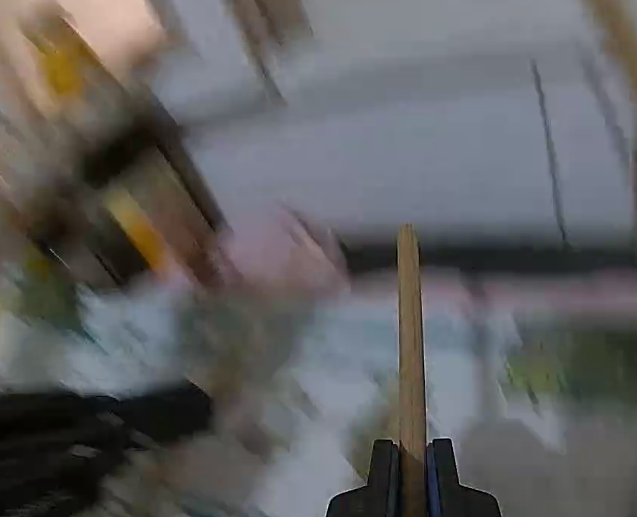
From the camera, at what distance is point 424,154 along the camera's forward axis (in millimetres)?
237

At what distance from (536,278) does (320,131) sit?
0.473 feet

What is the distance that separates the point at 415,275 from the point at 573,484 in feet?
0.302

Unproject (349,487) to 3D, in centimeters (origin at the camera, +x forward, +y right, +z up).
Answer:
(16.6, 1.0, -8.9)

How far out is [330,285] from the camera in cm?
25.9

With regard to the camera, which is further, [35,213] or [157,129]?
[35,213]

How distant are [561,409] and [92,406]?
204 millimetres

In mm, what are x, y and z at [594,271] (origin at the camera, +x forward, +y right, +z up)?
(201, 135, -3)

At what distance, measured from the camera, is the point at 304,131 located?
26.7cm

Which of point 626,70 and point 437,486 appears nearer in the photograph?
point 626,70

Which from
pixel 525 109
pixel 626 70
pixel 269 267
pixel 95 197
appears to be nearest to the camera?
pixel 626 70

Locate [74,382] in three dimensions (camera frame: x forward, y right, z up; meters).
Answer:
(0.322, -0.197, -0.087)

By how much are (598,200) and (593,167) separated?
18 mm

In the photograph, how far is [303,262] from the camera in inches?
10.92

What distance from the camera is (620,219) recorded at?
0.643ft

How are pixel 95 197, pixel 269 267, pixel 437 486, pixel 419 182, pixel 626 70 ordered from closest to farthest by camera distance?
pixel 626 70, pixel 437 486, pixel 419 182, pixel 269 267, pixel 95 197

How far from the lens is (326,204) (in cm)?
29.5

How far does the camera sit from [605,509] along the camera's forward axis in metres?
0.113

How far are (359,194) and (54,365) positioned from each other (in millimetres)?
260

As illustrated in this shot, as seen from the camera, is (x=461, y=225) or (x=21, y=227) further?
(x=21, y=227)

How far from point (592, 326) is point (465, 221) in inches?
4.04

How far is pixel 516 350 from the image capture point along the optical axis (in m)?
0.175

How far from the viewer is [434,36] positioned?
0.206m
